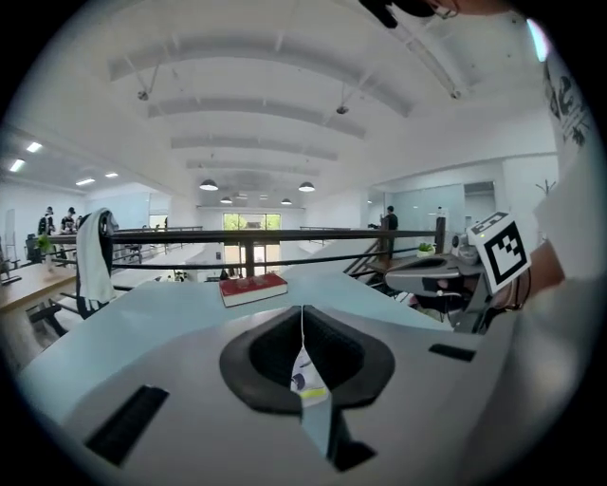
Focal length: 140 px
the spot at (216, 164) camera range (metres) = 4.34
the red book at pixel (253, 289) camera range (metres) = 0.53
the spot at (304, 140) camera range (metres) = 3.99
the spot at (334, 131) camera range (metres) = 3.49
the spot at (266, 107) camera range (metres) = 2.54
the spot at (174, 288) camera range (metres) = 0.54
